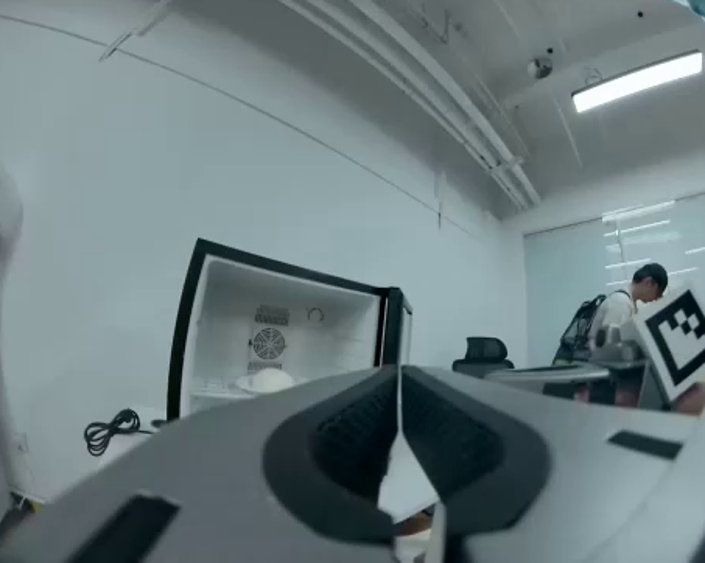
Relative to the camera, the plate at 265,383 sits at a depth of 0.47 m.
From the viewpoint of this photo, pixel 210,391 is 0.40 m away.
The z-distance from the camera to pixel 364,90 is 1.46 m.
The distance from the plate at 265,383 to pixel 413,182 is 1.69 m.
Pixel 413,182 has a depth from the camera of 1.69 m.
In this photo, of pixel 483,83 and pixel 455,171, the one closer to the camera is pixel 483,83.
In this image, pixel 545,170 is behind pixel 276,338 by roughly 1.47 m.
